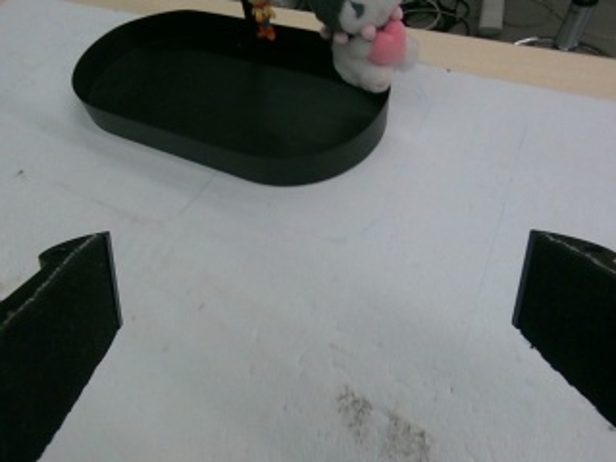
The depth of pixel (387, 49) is 0.285 metres.
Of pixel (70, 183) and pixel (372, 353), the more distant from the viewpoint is pixel (70, 183).
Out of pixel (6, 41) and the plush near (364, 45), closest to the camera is the plush near (364, 45).
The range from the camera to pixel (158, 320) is 0.256 metres.
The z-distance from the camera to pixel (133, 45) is 0.425 metres.
